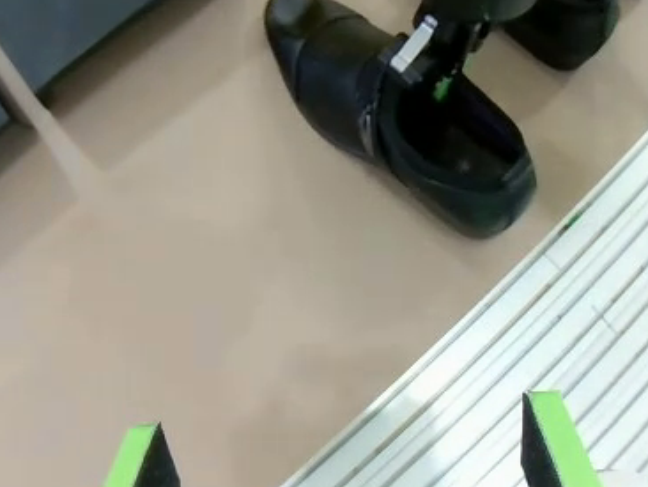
quick q: the spot at pixel <547, 386> under 300 millimeters from the cam?
nope

Estimate how far from the lens the shoe at <363, 98> is. Tell me briefly.
Approximately 425 millimeters.

I need the actual distance from the shoe at <363, 98> to the spot at pixel <454, 291>, not the on-screen one. Tell me briefly.
Looks like 167 millimeters.

Can you tell how far the spot at pixel <576, 259> is from the camera? Answer in a sentence.
It's roughly 630 millimeters from the lens.

Give me the direct distance from the spot at pixel <547, 386> to the spot at pixel <493, 41>. Tell me briefly.
Best guess: 339 millimeters.

Let me know the depth of the spot at pixel <493, 41>. Answer in a sentence.
I'd estimate 529 millimeters.

If you measured straight from the spot at pixel <494, 418> to the spot at pixel <579, 55> with a ruler, what would you get? Tell me briefly.
Best guess: 352 millimeters.

whats closer to the camera the spot at pixel <494, 418> or the spot at pixel <579, 55>
Tell me briefly.
The spot at pixel <579, 55>, by the look of it.

